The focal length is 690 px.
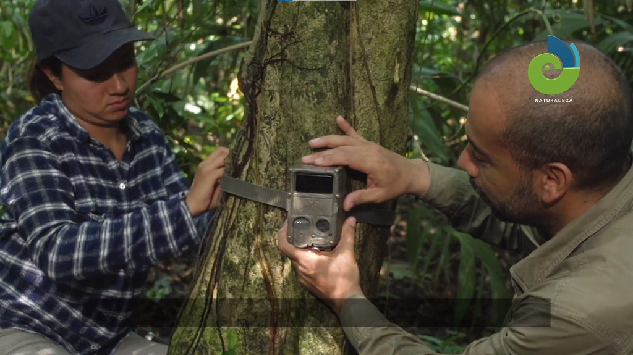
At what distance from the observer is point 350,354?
6.68ft

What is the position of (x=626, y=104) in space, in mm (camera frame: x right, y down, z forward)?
(767, -180, 1707)

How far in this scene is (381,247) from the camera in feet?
6.86

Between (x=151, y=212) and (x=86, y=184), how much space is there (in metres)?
0.32

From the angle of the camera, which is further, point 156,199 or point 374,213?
point 156,199

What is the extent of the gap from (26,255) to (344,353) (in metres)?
1.10

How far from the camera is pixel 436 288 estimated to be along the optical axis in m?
4.55

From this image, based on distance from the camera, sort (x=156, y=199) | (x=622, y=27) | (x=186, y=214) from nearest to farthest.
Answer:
(x=186, y=214)
(x=156, y=199)
(x=622, y=27)

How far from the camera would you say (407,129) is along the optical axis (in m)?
2.08

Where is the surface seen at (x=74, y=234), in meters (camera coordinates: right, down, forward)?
(-0.72, 0.17, 2.05)

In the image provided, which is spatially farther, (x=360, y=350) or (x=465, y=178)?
(x=465, y=178)

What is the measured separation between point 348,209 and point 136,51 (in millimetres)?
2270

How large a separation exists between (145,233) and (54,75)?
709 mm

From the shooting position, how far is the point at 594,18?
3.24 meters

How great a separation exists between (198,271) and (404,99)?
0.80m

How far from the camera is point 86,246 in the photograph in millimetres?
2047

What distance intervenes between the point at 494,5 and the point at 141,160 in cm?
258

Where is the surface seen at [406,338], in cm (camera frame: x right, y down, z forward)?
(23, 41, 174)

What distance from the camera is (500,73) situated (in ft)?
5.79

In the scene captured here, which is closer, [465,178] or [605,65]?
[605,65]

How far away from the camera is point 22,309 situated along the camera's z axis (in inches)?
89.8

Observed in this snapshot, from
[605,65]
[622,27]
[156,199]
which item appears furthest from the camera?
[622,27]

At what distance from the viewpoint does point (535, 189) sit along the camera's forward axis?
1.80m
